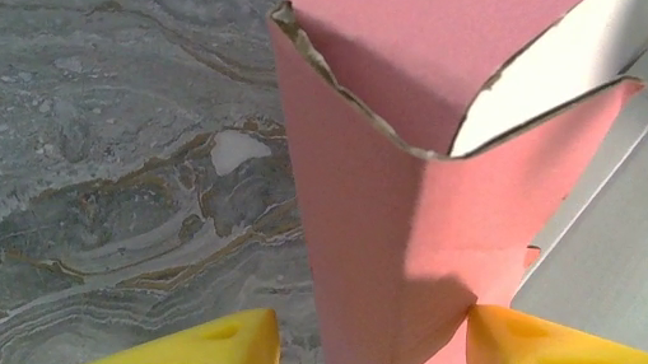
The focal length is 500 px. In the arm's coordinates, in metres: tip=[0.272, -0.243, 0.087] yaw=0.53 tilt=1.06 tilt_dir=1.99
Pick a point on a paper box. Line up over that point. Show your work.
Paper box: at (453, 89)
Going straight down, the gripper lands at: (369, 335)
Offset right in the image ≈ -0.002 m
Offset up in the image ≈ 0.010 m
Image right, in the arm's axes = (cos(yaw), sin(yaw)) = (cos(0.53), sin(0.53)) = (0.863, 0.506)
Image up, in the arm's axes = (-sin(yaw), cos(yaw)) = (-0.506, 0.863)
Move = offset right × image right + offset up × image up = -0.002 × (0.863, 0.506) + 0.010 × (-0.506, 0.863) = (-0.007, 0.008) m
New position = tip + move = (0.272, -0.243) + (-0.007, 0.008) = (0.265, -0.235) m
Distance to move = √((-0.007)² + 0.008²) = 0.011 m
Lined up to begin with (within 0.02 m)? 0.011 < 0.02, so yes
